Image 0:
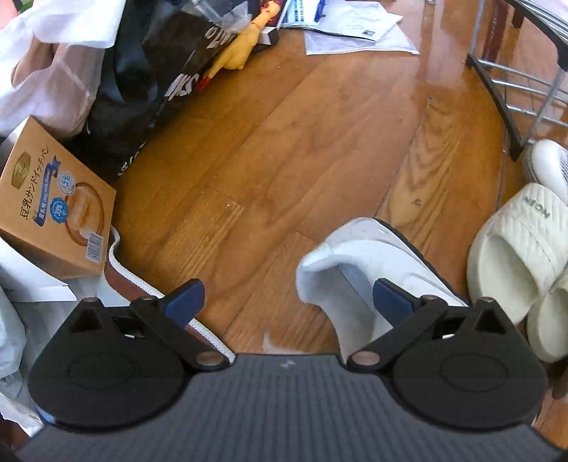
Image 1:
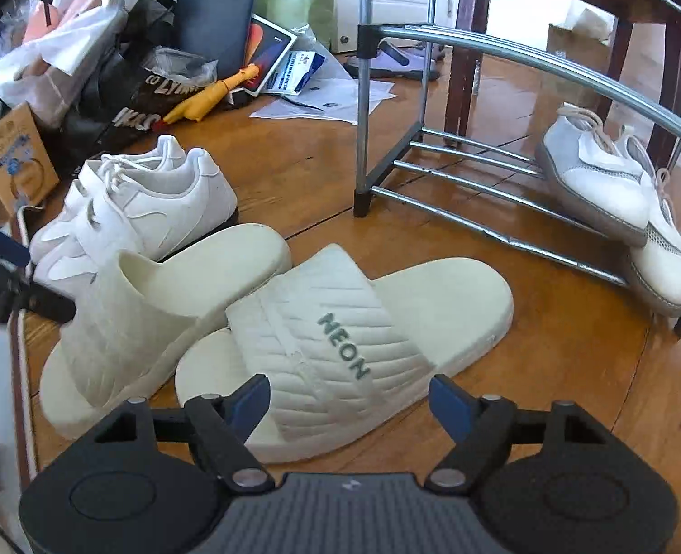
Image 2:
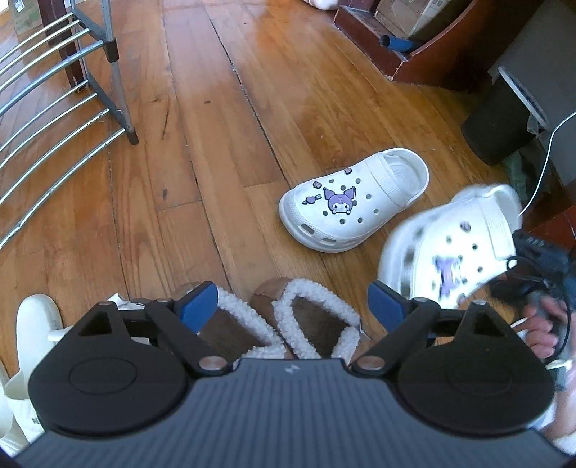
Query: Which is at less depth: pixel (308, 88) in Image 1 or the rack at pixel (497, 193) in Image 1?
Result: The rack at pixel (497, 193) in Image 1.
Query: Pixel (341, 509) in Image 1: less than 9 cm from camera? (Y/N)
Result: Y.
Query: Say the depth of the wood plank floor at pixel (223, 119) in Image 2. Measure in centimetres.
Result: Approximately 44.1 cm.
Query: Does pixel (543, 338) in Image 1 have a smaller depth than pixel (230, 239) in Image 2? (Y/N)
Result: Y.
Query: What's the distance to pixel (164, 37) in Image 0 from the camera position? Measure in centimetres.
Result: Approximately 22.8 cm.
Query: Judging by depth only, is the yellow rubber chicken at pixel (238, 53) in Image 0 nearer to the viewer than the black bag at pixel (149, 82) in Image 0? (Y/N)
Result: N.
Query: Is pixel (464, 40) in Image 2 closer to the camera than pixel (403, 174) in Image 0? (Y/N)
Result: N.
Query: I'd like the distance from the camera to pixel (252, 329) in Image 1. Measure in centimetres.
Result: Approximately 20.1 cm.
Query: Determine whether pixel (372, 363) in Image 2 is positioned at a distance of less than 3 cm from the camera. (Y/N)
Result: N.
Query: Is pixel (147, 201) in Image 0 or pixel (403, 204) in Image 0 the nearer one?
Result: Pixel (403, 204) in Image 0.
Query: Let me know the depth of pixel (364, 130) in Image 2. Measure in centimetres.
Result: Approximately 51.7 cm.
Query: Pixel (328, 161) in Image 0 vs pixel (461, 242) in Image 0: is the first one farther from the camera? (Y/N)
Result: Y.
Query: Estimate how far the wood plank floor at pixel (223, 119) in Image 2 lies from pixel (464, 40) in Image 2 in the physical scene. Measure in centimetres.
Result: Approximately 72.3 cm.
